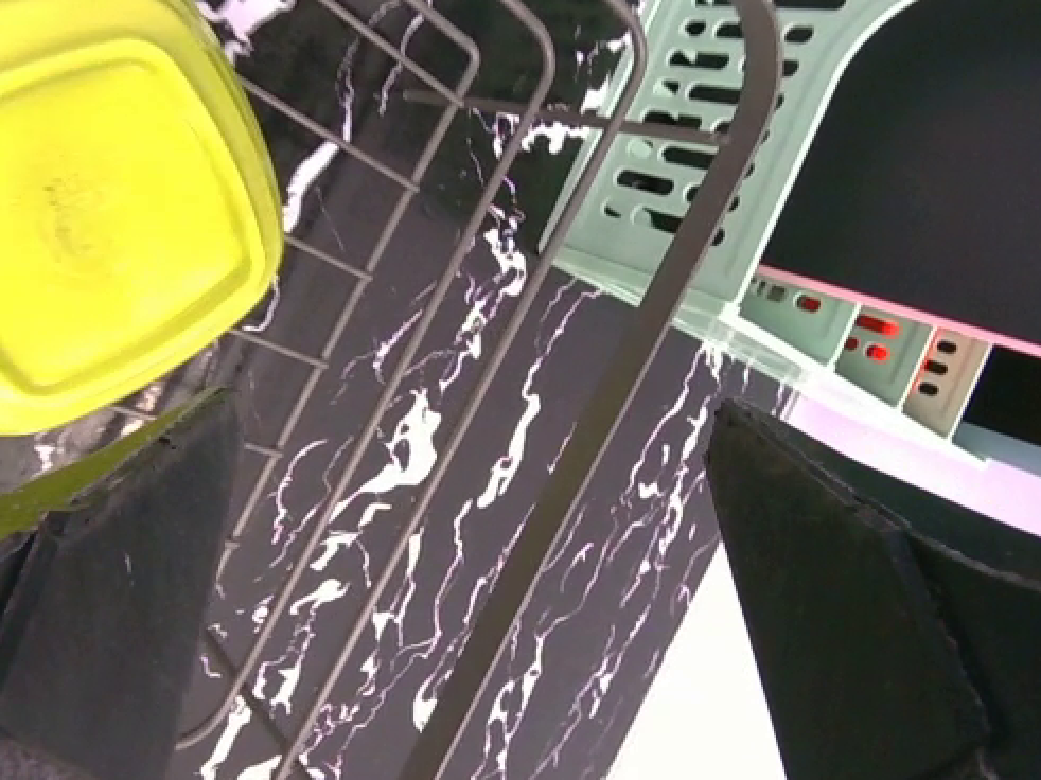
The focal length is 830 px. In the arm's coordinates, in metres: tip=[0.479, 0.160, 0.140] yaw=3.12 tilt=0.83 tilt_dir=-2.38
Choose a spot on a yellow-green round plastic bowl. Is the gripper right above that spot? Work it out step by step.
Yellow-green round plastic bowl: pixel (34, 189)
Spot straight below the gripper: (208, 267)
Offset right in the picture ≈ -0.055 m
Offset up in the picture ≈ 0.040 m
Picture right, in the arm's axes = (cos(yaw), sin(yaw)) = (cos(3.12), sin(3.12)) = (-1.000, 0.022)
Picture up, in the arm's axes = (-sin(yaw), cos(yaw)) = (-0.022, -1.000)
Move = offset right · picture right + offset up · picture up = -0.055 · (-1.000, 0.022) + 0.040 · (-0.022, -1.000) = (0.054, -0.041) m
Target = tip + move = (0.479, 0.160) + (0.054, -0.041) = (0.533, 0.119) m
Length of the move = √(0.054² + (-0.041)²) = 0.068 m
Lined up (within 0.02 m)? 0.068 ≥ 0.02, so no
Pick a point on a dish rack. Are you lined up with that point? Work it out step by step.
Dish rack: pixel (637, 244)
Spot straight below the gripper: (208, 267)
Offset right in the picture ≈ 0.139 m
Offset up in the picture ≈ -0.007 m, ignoring height (the point only appears above the landing spot because of the viewpoint)
Picture right, in the arm's axes = (cos(yaw), sin(yaw)) = (cos(3.12), sin(3.12)) = (-1.000, 0.022)
Picture up, in the arm's axes = (-sin(yaw), cos(yaw)) = (-0.022, -1.000)
Move = offset right · picture right + offset up · picture up = 0.139 · (-1.000, 0.022) + (-0.007) · (-0.022, -1.000) = (-0.139, 0.010) m
Target = tip + move = (0.479, 0.160) + (-0.139, 0.010) = (0.340, 0.170) m
Length of the move = √((-0.139)² + 0.010²) = 0.139 m
Lined up (within 0.02 m)? 0.139 ≥ 0.02, so no
